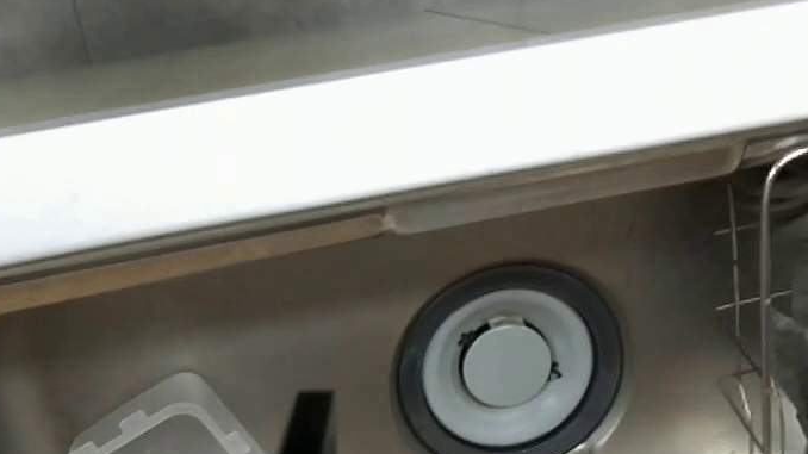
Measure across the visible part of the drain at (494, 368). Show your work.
Real size ≈ 19.1 cm
Endpoints: (396, 368), (620, 368)
Size in pixels = 620 - 396 = 224 px
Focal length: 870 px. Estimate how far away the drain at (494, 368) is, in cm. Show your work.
Distance = focal length · real size / size in pixels = 870 · 19.1 / 224 = 74.2 cm
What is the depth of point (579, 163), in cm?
44.0
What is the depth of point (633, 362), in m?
0.722
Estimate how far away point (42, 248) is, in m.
0.411
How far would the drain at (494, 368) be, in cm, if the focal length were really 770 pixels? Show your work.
Distance = focal length · real size / size in pixels = 770 · 19.1 / 224 = 65.7 cm
